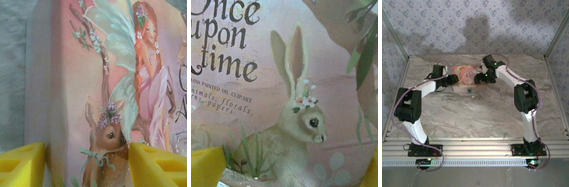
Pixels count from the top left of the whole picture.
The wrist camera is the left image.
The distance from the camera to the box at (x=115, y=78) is 90 mm.
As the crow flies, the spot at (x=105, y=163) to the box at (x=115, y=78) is 47 mm.
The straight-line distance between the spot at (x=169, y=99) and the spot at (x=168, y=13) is 78 mm.
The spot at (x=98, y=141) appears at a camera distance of 79 mm.
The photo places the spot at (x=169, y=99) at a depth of 129 mm.
